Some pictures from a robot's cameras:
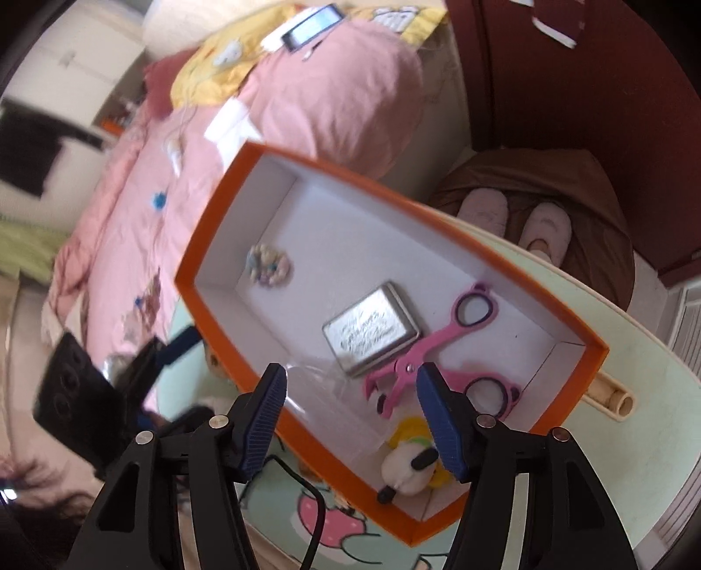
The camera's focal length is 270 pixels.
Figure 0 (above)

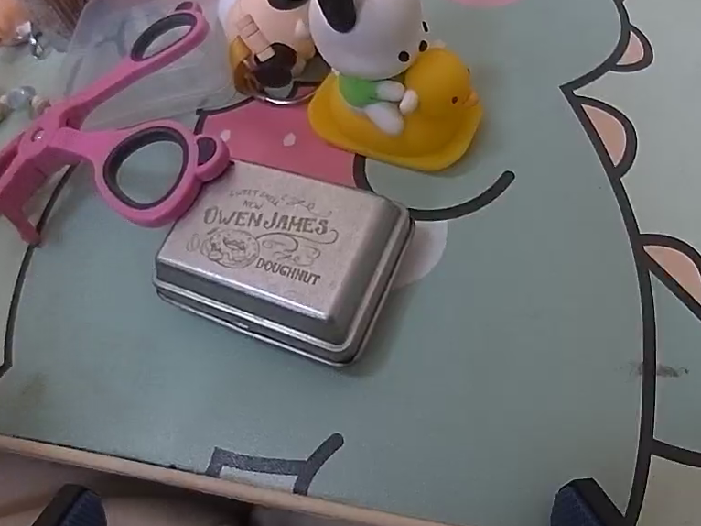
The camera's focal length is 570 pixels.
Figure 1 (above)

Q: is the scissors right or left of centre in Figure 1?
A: left
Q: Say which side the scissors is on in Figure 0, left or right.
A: right
